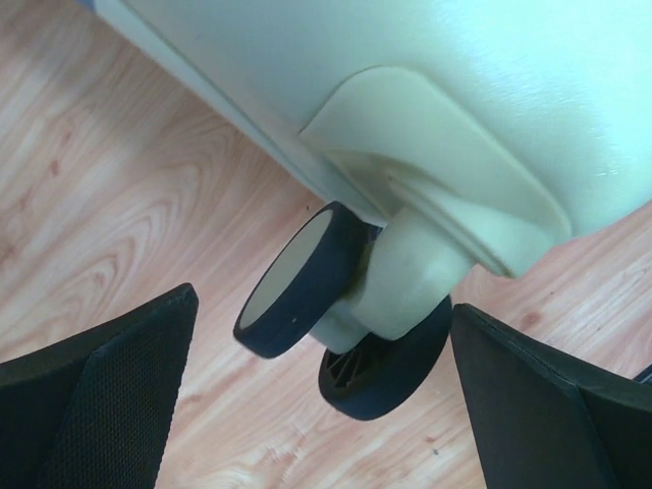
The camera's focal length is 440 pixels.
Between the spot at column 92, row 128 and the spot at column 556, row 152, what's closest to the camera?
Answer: spot at column 556, row 152
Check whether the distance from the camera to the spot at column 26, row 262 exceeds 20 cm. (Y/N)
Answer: Y.
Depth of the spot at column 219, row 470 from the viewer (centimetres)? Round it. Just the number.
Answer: 35
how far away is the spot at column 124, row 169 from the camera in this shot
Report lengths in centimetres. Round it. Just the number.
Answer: 28
